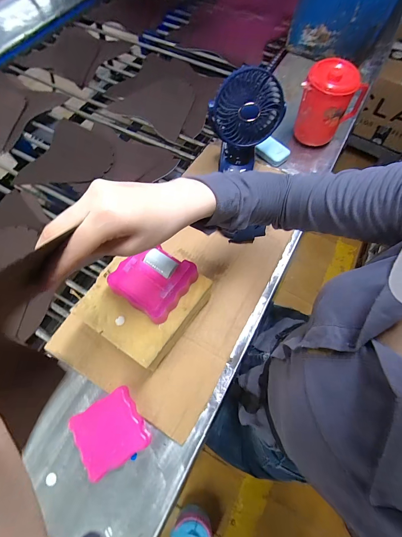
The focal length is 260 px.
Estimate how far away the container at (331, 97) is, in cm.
64.3
